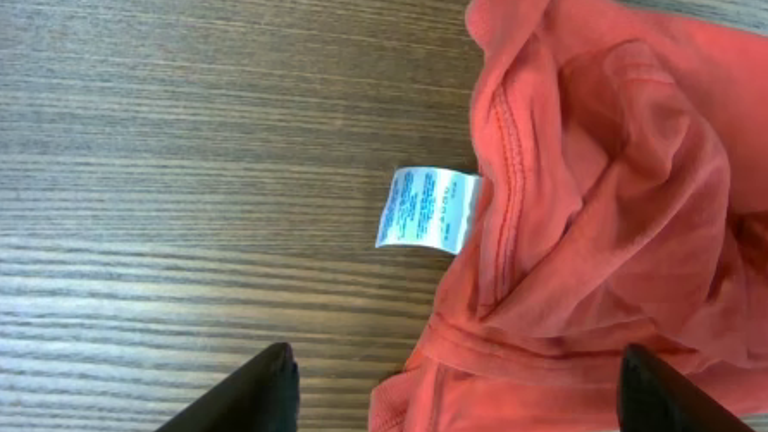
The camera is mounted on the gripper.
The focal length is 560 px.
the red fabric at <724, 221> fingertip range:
0.170 metres
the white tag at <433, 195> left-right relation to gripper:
Left
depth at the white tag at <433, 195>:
0.219 metres
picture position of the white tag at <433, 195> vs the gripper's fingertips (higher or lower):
Higher
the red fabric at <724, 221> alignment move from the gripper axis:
Right 0.107 metres, then down 0.044 metres
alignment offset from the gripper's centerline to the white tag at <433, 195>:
Left 0.011 metres, then down 0.031 metres
